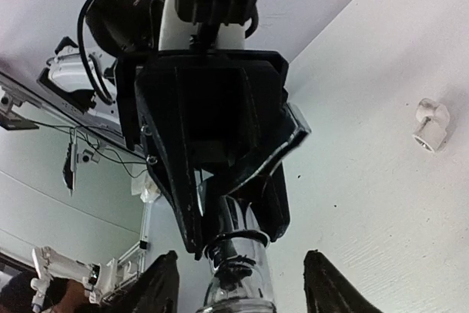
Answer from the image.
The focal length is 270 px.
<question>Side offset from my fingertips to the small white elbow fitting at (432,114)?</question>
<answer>9.0 in to the right.</answer>
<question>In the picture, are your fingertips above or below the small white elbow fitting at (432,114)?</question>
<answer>Below.</answer>
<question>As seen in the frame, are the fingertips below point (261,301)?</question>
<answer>No.</answer>
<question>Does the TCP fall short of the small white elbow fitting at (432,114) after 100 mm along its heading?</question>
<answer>Yes</answer>
